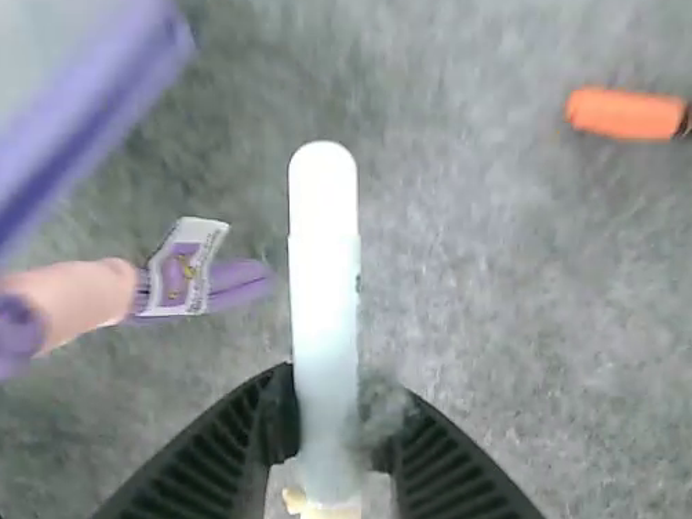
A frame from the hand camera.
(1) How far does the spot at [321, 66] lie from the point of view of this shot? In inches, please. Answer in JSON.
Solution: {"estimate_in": 9.8}
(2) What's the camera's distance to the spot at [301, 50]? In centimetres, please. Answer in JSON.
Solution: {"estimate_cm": 24.8}
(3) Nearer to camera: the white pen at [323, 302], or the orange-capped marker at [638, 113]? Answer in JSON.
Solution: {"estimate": "white pen"}
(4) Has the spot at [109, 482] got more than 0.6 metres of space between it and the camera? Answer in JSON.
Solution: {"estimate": false}
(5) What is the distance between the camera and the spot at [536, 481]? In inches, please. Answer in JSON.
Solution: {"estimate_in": 10.4}
